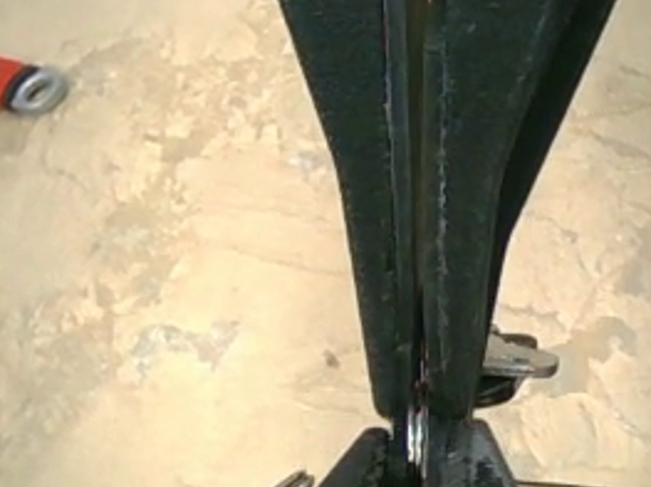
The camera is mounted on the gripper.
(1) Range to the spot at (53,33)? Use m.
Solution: 0.73
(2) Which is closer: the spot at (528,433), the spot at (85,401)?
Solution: spot at (528,433)
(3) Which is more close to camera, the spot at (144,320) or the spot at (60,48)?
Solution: spot at (144,320)
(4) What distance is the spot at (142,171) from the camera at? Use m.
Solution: 0.61
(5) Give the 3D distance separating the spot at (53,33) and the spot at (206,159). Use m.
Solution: 0.19
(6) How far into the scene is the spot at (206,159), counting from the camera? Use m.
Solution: 0.60
